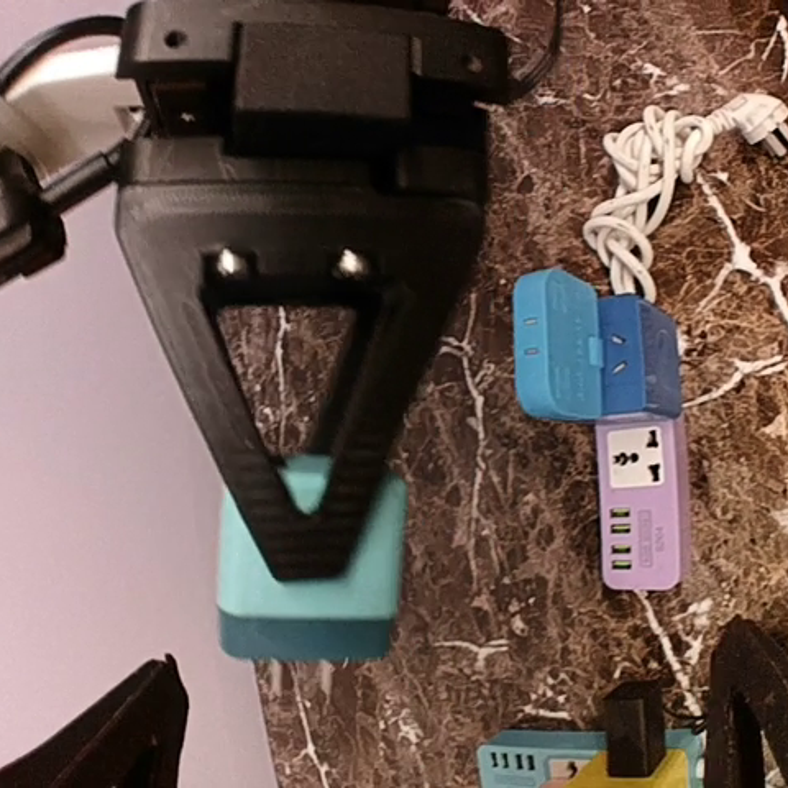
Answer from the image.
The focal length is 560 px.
Input: Left or right of the gripper: the small teal adapter at (x=596, y=357)?
Output: Right.
Input: What direction, left or right, puts the gripper in line with the teal plug block at (x=334, y=619)?
Output: Left.
Input: Robot, how far up or down in your own frame do you need to shift to line up with the teal plug block at (x=334, y=619)?
Output: Up 0.003m.
